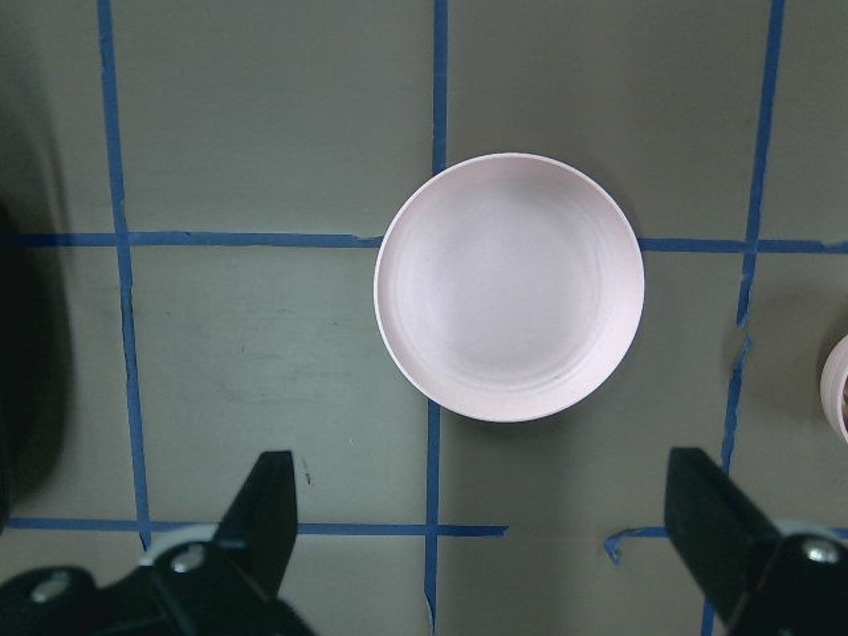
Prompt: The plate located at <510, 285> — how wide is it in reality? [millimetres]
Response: ~195 mm

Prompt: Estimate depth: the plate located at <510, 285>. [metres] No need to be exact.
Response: ~0.47 m

